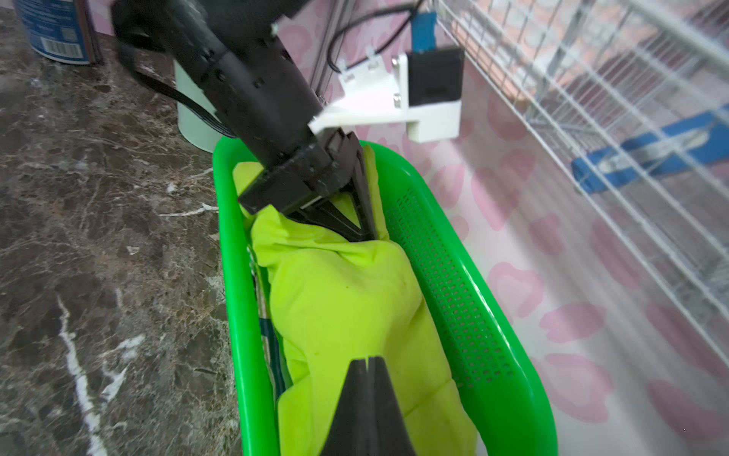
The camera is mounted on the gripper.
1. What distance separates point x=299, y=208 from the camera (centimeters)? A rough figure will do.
Around 19 centimeters
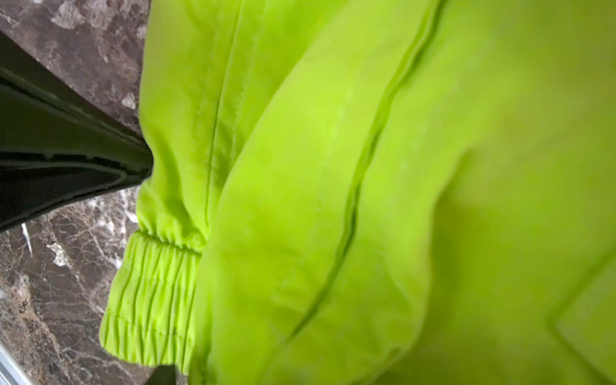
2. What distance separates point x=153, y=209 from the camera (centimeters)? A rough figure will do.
Around 13 centimeters
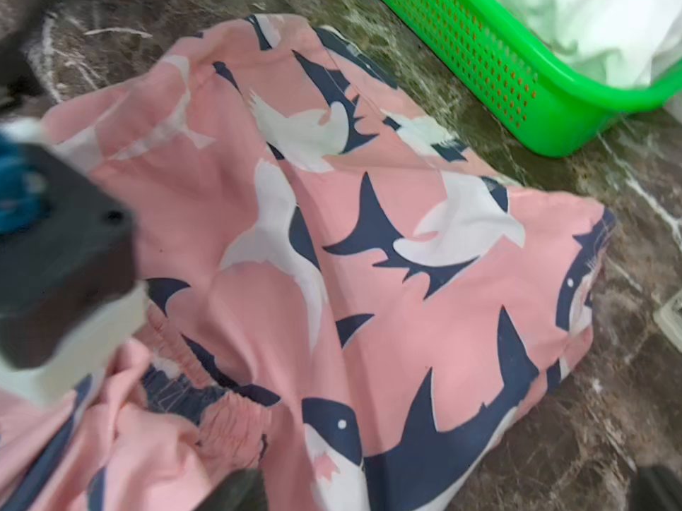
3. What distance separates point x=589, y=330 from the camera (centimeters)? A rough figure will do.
Around 28 centimeters
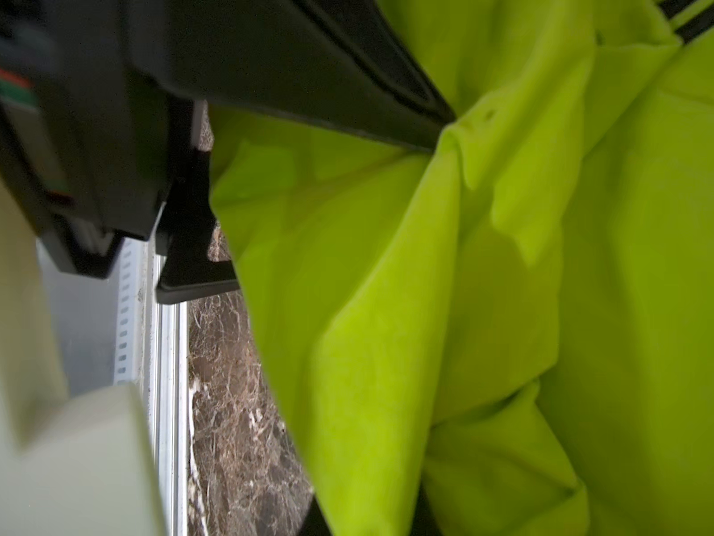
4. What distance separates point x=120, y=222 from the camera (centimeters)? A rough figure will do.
Around 7 centimeters
